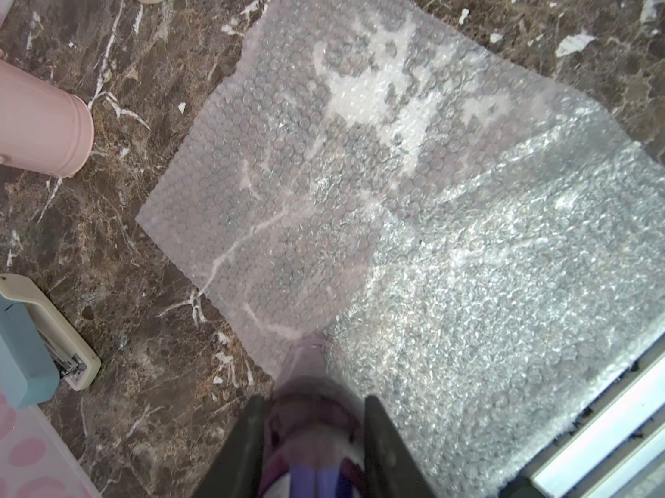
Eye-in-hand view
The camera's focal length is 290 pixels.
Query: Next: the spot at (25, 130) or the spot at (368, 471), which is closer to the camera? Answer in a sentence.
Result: Of the spot at (25, 130) and the spot at (368, 471), the camera is closer to the spot at (368, 471).
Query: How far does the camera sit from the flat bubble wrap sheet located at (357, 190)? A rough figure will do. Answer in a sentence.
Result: From the viewpoint of this photo, the flat bubble wrap sheet located at (357, 190) is 25 centimeters away.
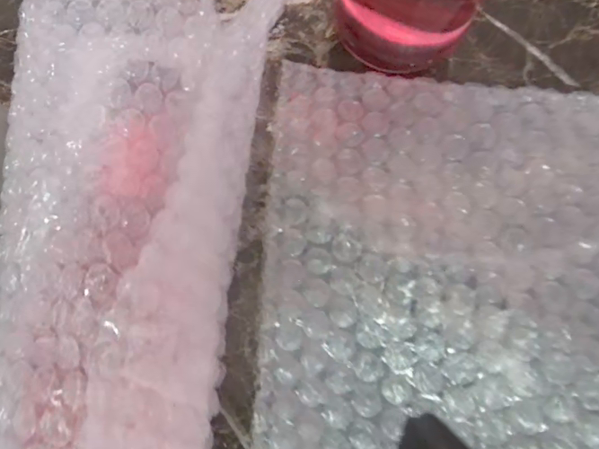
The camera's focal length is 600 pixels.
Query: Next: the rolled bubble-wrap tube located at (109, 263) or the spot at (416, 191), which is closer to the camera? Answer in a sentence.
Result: Of the rolled bubble-wrap tube located at (109, 263) and the spot at (416, 191), the camera is closer to the rolled bubble-wrap tube located at (109, 263).
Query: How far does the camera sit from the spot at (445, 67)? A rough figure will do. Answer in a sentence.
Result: From the viewpoint of this photo, the spot at (445, 67) is 27 centimeters away.
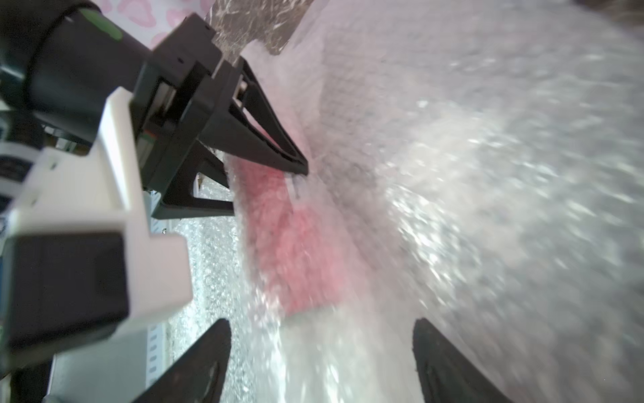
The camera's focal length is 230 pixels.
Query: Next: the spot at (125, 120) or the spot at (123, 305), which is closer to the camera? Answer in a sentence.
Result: Of the spot at (125, 120) and the spot at (123, 305), the camera is closer to the spot at (123, 305).
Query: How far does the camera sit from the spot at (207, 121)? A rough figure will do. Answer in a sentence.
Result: From the viewpoint of this photo, the spot at (207, 121) is 11 centimeters away.
